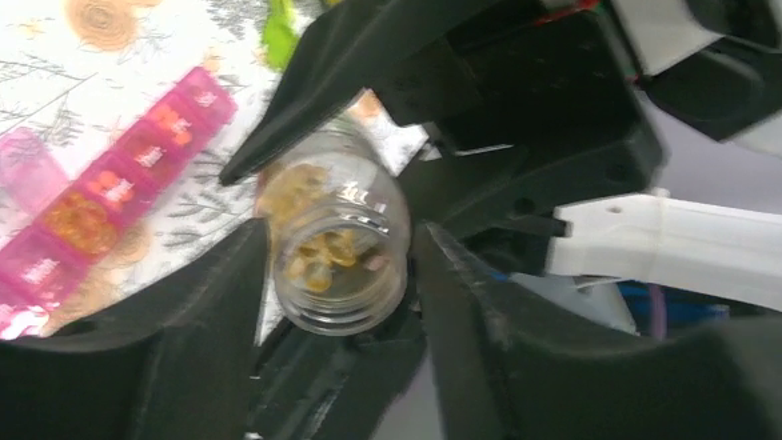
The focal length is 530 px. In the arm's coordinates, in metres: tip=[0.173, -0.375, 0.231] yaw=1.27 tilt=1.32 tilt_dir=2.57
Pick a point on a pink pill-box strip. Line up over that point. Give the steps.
Pink pill-box strip: at (6, 302)
Going straight down, the gripper lands at: (342, 233)
Gap right in the image ~ -0.038 m
Gap up in the image ~ -0.011 m
Image right, in the arm's axes = (cos(yaw), sin(yaw)) = (cos(1.27), sin(1.27)) = (0.296, 0.955)
Image up, in the arm's axes = (-sin(yaw), cos(yaw)) = (-0.955, 0.296)
Move = gap right * image right + gap up * image up = -0.038 * (0.296, 0.955) + (-0.011) * (-0.955, 0.296) = (-0.001, -0.040) m
New position = tip + move = (0.173, -0.375) + (-0.001, -0.040) = (0.172, -0.415) m
Length of the move = sqrt((-0.001)**2 + (-0.040)**2) = 0.040 m
Lined up already (within 0.02 m)? 0.040 >= 0.02, so no
